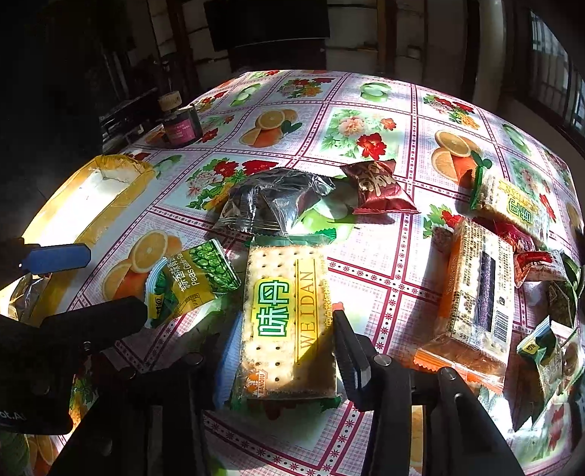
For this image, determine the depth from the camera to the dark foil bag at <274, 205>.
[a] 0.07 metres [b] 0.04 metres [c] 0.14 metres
[c]
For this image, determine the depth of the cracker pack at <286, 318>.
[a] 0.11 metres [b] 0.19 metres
[a]
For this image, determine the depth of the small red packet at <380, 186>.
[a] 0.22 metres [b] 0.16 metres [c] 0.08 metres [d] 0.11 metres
[b]
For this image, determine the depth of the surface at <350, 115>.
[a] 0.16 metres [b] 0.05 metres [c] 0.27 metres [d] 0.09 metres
[c]
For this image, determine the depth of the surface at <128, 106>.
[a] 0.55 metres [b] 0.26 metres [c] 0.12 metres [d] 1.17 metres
[d]
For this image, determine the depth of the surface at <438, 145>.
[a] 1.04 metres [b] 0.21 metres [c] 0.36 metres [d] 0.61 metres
[b]
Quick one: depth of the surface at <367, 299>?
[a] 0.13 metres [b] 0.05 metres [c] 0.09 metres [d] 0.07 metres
[a]
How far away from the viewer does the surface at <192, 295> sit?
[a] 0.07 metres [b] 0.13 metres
[b]
